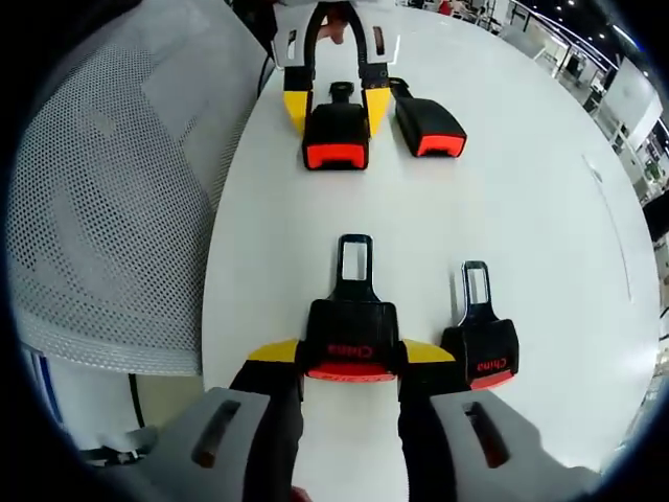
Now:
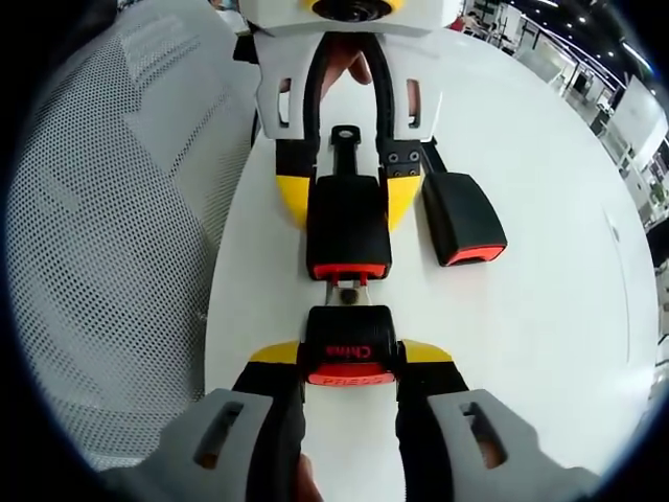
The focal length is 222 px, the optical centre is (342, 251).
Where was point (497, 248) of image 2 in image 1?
[458, 138]
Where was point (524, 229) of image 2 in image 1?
[492, 147]
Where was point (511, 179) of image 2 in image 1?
[479, 115]
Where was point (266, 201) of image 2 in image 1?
[271, 128]
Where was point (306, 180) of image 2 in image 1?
[304, 93]
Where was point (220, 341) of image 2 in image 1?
[227, 224]
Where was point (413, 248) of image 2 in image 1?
[390, 148]
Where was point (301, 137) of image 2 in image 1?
[302, 64]
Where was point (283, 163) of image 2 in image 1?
[288, 85]
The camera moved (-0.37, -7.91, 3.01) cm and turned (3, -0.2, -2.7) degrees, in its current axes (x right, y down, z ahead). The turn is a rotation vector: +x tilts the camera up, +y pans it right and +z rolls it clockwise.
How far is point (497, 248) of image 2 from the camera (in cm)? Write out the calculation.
In image 1: (458, 138)
Lens distortion: too large to triangulate
Depth ≈ 12.8 cm
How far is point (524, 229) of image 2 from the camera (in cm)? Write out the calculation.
In image 1: (492, 147)
Lens distortion: too large to triangulate
Depth ≈ 16.6 cm
